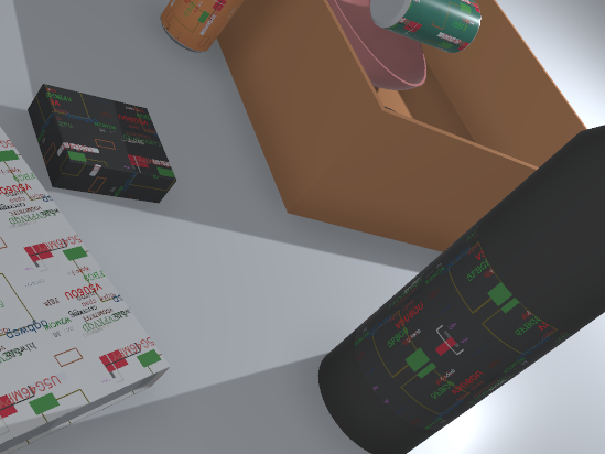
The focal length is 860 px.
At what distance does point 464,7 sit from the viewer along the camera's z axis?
1.004 m

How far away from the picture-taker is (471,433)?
0.661m

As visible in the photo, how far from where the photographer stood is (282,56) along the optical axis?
74.7 centimetres

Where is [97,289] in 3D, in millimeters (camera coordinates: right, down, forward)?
(-116, 35, 479)

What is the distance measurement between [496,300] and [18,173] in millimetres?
289

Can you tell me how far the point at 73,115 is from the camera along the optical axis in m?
0.564

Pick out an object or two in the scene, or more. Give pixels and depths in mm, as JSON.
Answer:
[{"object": "can", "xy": [424, 11], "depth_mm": 967}, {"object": "box", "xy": [99, 146], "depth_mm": 560}, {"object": "bowl", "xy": [355, 3], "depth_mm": 1039}]

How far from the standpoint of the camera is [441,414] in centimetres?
54.6

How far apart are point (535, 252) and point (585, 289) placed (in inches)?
1.31

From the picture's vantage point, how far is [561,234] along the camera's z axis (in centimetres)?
46.9

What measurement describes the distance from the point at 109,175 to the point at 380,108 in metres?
0.211

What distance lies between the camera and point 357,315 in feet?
2.195

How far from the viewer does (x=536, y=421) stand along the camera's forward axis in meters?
0.734

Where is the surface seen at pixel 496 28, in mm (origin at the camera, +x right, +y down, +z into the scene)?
(240, -247, 1089)
